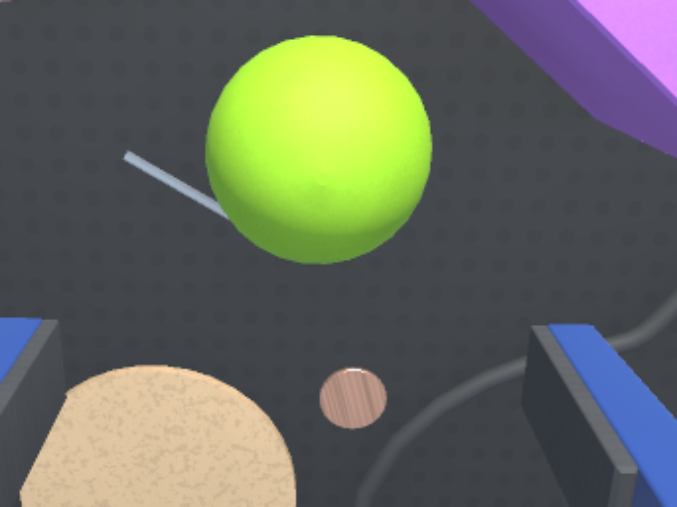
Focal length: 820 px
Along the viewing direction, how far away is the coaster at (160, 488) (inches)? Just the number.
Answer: 10.5
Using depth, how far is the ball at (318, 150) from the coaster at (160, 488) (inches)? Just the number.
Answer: 5.6
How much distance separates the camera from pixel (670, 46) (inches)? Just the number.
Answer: 5.5
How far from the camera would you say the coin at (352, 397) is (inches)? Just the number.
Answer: 10.3
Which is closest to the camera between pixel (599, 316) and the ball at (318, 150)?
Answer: ball at (318, 150)
